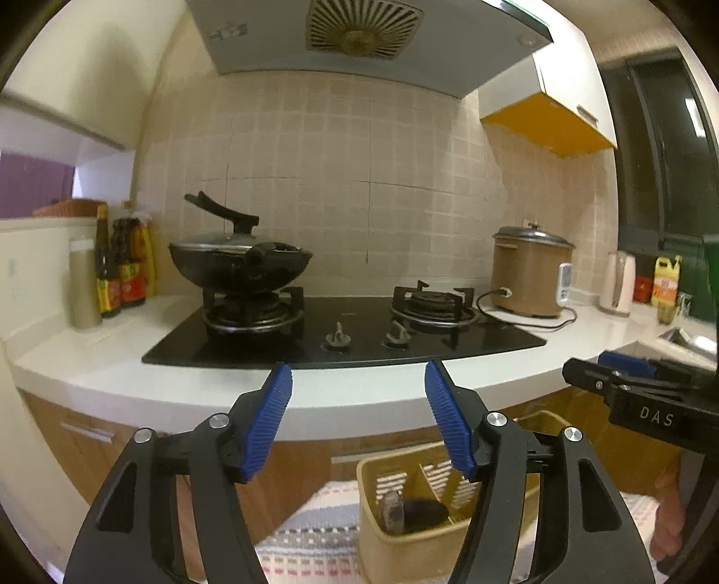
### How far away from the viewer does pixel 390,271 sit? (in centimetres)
90.2

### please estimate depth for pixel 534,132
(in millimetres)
815

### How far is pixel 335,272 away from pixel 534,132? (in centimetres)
99.6

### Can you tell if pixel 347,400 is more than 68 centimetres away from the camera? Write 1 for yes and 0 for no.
0

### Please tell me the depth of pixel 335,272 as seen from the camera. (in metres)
0.865

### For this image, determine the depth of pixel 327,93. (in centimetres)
72.3

